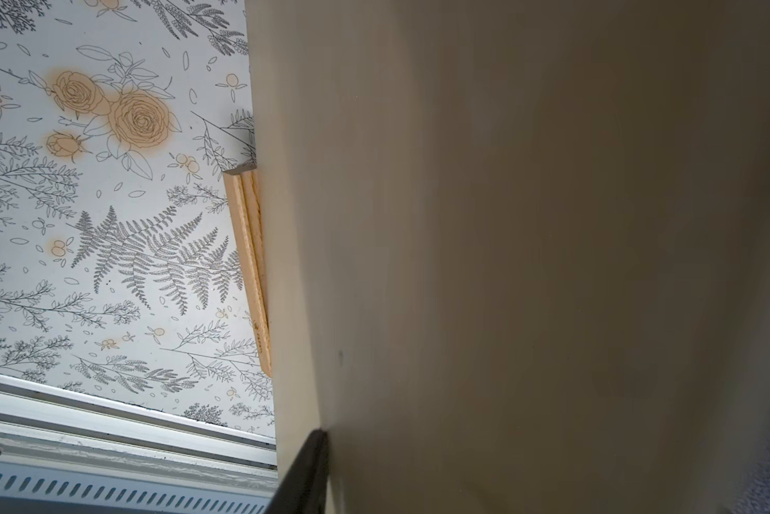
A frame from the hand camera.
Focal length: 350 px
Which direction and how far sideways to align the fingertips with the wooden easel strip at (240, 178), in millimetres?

left 109 millimetres

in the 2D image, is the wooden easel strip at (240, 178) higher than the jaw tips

yes

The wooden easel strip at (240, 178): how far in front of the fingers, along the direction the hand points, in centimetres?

20.6 centimetres

